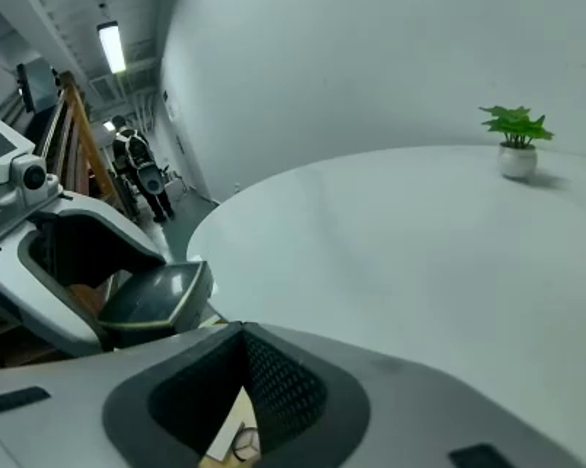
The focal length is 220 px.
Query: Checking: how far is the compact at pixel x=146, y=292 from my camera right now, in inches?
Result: 4.6in
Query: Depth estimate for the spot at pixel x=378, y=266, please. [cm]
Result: 18.7cm
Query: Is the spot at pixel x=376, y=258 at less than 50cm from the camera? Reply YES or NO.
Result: YES
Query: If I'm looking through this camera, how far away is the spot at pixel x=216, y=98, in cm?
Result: 148.9cm
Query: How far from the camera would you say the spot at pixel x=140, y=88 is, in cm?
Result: 326.8cm
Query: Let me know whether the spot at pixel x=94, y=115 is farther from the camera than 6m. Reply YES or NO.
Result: NO
